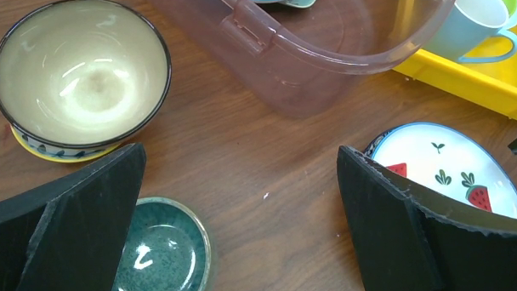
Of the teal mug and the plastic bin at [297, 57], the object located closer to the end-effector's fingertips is the plastic bin.
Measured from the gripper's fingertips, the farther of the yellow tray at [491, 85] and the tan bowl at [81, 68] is the yellow tray.
